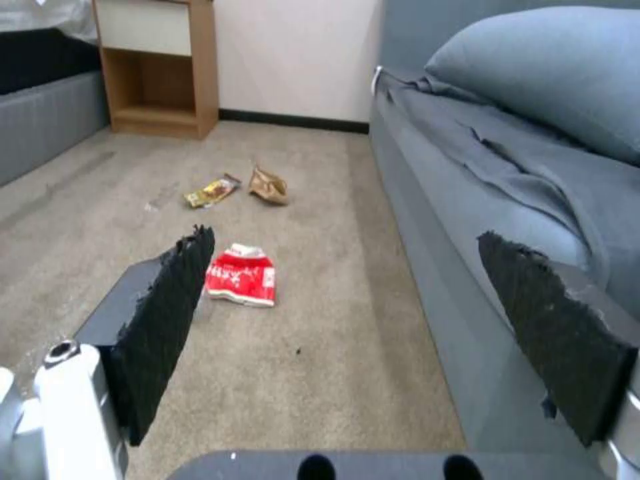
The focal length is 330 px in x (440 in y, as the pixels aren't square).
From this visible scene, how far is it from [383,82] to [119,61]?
117.4 cm

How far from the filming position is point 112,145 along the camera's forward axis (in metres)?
1.33

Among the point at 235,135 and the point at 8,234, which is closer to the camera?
the point at 8,234

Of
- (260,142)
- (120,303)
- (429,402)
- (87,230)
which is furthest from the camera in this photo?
(260,142)

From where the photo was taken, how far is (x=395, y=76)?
115.4cm

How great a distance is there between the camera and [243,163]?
51.93 inches

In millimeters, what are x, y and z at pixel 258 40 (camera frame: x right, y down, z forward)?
(-316, -763, 1633)

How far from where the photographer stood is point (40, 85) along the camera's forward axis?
1151mm

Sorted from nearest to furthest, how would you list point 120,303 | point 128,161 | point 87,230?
point 120,303, point 87,230, point 128,161

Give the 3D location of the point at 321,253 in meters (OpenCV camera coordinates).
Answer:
(0.002, 0.025, 0.887)

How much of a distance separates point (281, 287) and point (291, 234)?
201 mm

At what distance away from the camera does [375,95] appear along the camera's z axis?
54.09 inches

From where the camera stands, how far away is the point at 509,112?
2.639 ft

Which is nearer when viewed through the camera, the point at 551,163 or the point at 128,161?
the point at 551,163

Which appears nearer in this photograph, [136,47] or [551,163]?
[551,163]

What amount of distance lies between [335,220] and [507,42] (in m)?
0.57

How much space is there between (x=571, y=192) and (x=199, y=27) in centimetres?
147.4

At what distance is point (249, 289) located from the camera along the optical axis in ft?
2.35

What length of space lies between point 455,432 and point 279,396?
29.6cm

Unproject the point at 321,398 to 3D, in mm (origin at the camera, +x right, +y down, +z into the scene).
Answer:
(0, 202, 557)

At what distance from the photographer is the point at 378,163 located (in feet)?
4.55

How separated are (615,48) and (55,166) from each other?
60.92 inches

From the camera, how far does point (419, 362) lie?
0.63m
